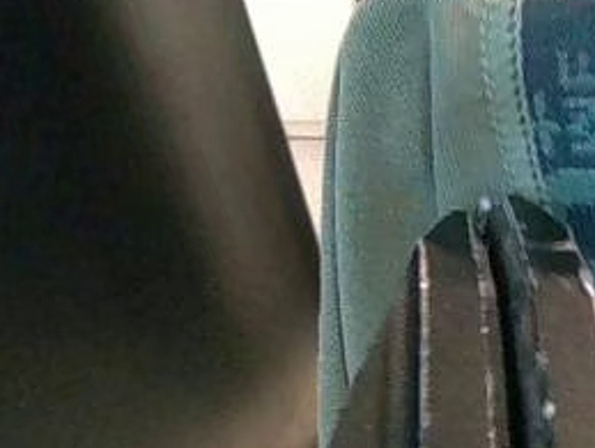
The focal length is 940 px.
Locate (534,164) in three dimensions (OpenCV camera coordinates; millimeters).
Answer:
(29, -7, 113)

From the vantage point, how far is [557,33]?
0.110m

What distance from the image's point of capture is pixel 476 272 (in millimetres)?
91

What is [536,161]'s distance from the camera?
113 mm

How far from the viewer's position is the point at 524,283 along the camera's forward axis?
0.086m

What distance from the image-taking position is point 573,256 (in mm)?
91

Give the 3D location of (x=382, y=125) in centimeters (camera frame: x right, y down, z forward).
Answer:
(1.2, -1.4, 13.3)

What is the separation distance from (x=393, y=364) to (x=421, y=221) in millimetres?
54

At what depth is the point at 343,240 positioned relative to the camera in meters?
0.139

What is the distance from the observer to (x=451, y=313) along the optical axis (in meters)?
0.084

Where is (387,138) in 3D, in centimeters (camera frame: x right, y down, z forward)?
(1.3, -1.2, 13.3)

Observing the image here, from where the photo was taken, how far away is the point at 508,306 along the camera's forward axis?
0.088 meters

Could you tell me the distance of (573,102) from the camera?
0.358 feet
